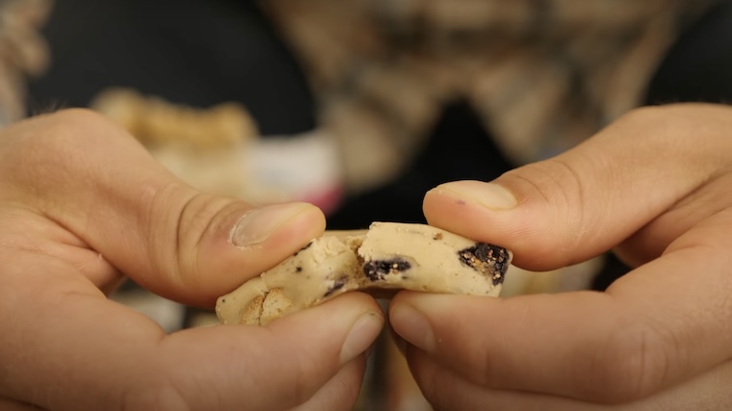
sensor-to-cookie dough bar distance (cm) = 21.6
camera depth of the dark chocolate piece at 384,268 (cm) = 21.6
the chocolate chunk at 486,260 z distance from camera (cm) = 22.1
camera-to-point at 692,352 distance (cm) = 20.8
